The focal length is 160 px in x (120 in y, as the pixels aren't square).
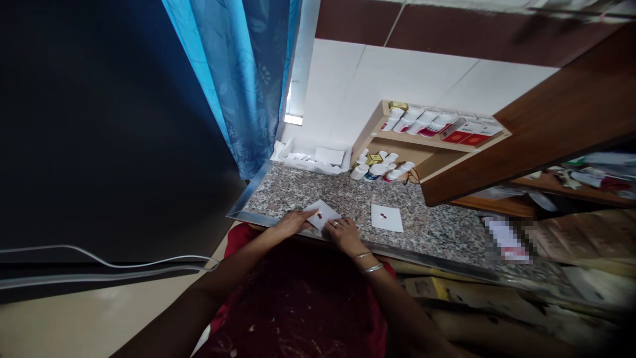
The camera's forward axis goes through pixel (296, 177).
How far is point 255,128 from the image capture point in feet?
2.06

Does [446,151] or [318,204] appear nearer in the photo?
[318,204]

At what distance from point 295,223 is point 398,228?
13.06 inches

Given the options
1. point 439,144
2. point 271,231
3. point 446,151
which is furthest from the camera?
point 446,151

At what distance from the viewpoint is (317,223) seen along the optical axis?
1.535ft

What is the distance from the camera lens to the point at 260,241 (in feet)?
1.20

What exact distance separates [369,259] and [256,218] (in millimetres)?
323

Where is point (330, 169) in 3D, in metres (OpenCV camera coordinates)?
(0.129, -0.041, 0.593)

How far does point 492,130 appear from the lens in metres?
0.39

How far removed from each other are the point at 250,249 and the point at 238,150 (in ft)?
1.64

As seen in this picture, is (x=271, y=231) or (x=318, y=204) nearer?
(x=271, y=231)

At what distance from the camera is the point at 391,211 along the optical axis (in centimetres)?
52.4

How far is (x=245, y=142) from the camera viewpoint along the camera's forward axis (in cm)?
64.0

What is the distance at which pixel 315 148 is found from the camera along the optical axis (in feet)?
2.19

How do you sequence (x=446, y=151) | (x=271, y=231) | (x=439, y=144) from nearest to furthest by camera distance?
(x=271, y=231), (x=439, y=144), (x=446, y=151)

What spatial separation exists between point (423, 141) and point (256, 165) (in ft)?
2.17

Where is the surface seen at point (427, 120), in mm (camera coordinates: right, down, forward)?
(344, -197, 412)

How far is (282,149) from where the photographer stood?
0.61 metres

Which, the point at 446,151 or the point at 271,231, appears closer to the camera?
the point at 271,231

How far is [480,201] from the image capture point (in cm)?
50.6

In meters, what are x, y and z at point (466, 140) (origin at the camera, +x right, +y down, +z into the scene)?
(0.462, -0.135, 0.425)

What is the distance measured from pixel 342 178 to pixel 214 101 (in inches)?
22.19

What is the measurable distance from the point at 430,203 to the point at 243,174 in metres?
0.81
